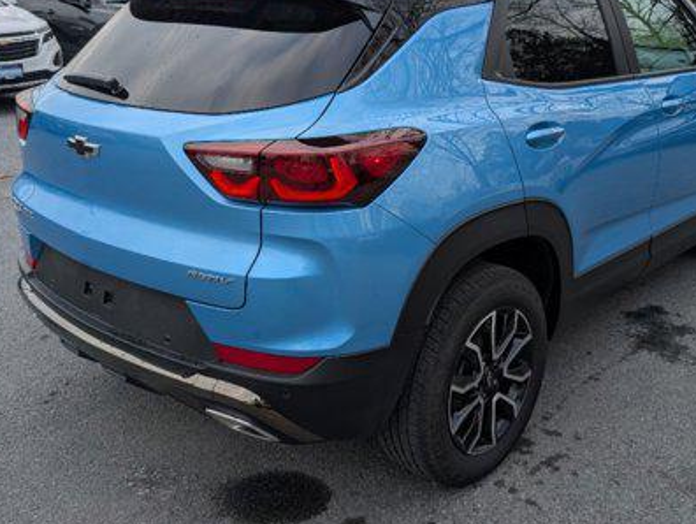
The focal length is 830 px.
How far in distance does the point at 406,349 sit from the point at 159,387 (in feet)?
2.49

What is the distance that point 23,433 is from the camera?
328cm

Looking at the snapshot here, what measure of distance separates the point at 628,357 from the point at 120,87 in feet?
8.20

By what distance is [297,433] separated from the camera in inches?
95.9

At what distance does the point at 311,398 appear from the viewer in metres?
2.34

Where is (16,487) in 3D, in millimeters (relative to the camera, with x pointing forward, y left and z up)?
(2951, 1126, -766)

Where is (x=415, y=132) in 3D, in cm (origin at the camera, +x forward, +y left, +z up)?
(236, -20, 37)

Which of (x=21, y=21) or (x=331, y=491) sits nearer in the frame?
(x=331, y=491)

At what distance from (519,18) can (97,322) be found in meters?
1.77

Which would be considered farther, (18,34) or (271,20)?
(18,34)

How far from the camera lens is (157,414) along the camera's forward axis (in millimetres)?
3378

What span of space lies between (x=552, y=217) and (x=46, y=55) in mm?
8854

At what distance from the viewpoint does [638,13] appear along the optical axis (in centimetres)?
354

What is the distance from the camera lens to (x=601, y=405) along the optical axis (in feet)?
11.1

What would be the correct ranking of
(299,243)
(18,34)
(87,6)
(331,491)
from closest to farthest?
(299,243) → (331,491) → (18,34) → (87,6)

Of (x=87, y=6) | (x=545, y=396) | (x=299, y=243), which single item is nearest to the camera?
(x=299, y=243)

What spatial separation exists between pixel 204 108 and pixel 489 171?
0.89 m

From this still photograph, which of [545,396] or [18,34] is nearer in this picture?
[545,396]

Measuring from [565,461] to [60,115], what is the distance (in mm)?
2135

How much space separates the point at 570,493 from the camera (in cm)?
284

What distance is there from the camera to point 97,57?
117 inches

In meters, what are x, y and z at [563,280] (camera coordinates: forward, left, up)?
(3.10, -0.81, -0.07)

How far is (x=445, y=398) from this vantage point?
8.67ft
